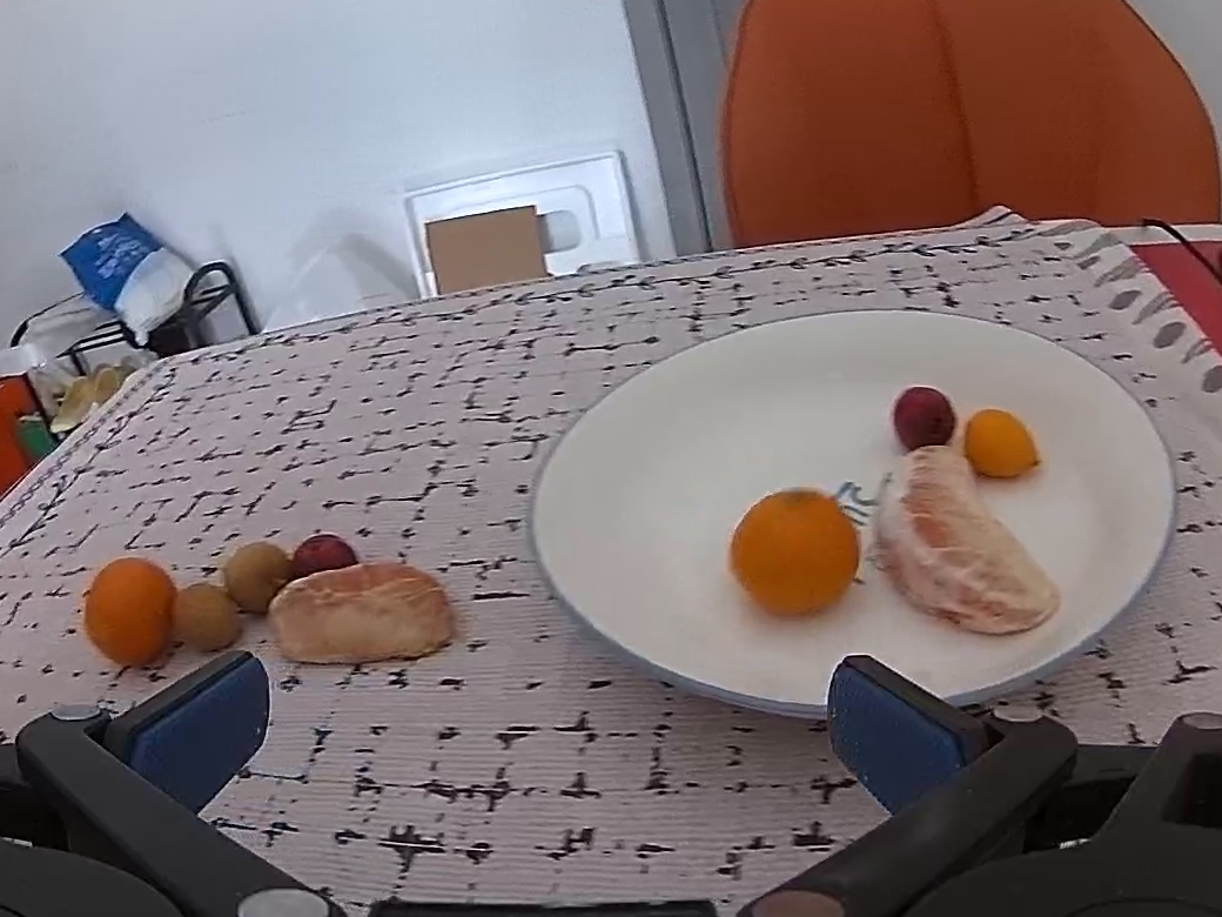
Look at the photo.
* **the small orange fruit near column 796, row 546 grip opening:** 3.6 centimeters
